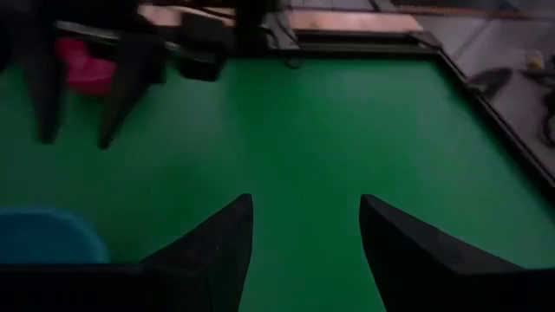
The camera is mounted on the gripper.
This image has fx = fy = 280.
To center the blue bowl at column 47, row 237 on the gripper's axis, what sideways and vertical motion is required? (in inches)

left: 7.9in; down: 3.5in

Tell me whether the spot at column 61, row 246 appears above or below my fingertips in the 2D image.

below

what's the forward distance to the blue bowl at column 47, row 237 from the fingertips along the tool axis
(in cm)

roughly 9.6cm

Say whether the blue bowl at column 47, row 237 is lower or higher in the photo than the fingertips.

lower

